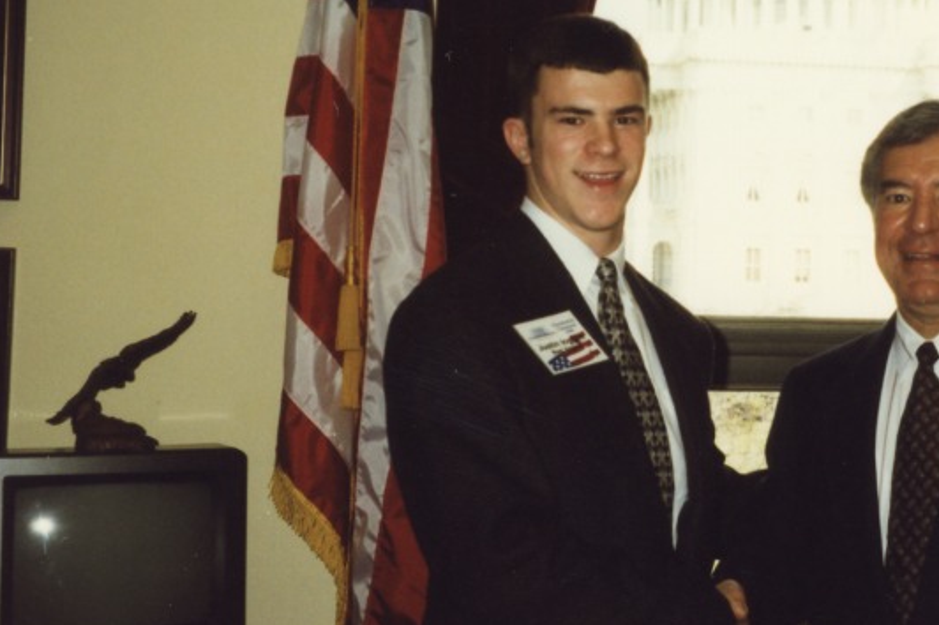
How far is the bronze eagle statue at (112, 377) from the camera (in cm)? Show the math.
Edges: (197, 314), (74, 449)
Physical size ≈ 34.4 cm
Size in pixels = sqrt((197 - 74)^2 + (449 - 314)^2) = 183 px
Focal length ≈ 1240 px
Depth = focal length * physical size / size in pixels = 1240 * 34.4 / 183 = 233.1 cm
